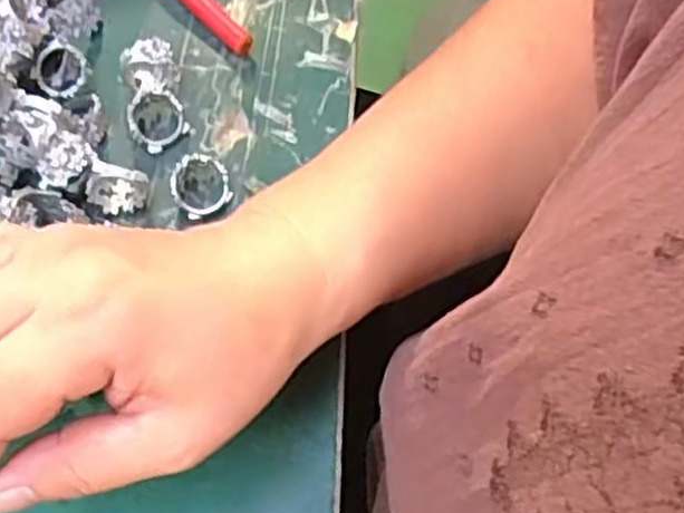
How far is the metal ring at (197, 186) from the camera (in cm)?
32.4
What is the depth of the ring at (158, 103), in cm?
33.5
